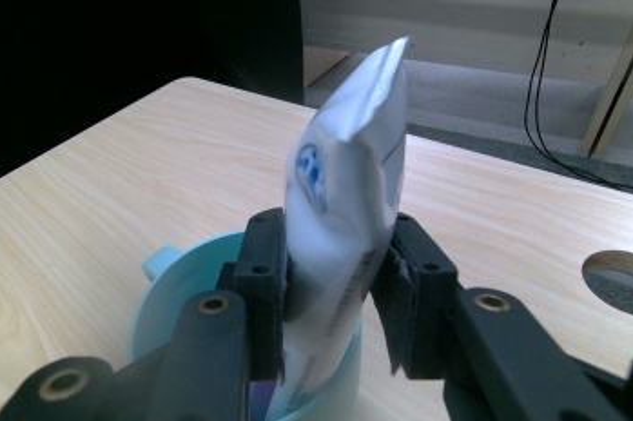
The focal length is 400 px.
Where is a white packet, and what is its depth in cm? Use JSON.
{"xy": [345, 160], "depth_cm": 6.8}
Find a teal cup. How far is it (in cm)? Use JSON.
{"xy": [182, 273], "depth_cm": 17.5}
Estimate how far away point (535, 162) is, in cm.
120.6
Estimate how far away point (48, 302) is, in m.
0.299
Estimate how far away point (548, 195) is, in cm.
29.8
